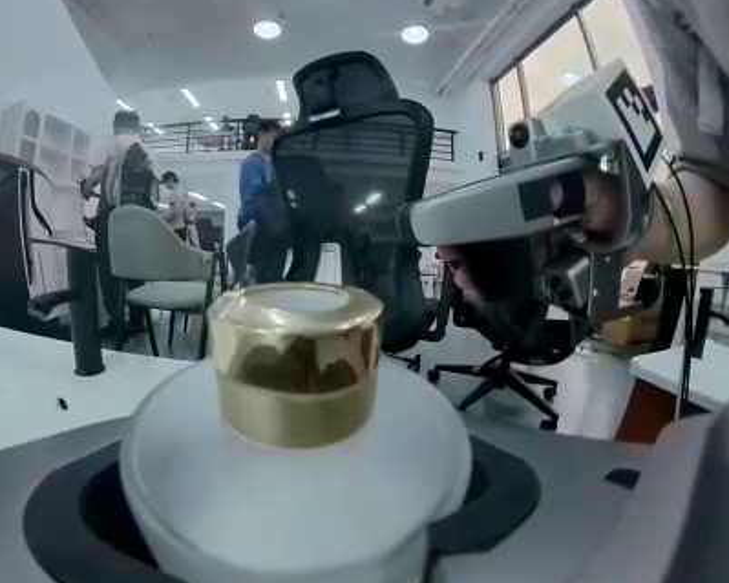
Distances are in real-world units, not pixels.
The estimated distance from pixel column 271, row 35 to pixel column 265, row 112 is 6.3 feet.
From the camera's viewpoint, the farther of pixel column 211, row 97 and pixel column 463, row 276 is pixel column 211, row 97.
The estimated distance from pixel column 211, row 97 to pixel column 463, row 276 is 24.6 feet.
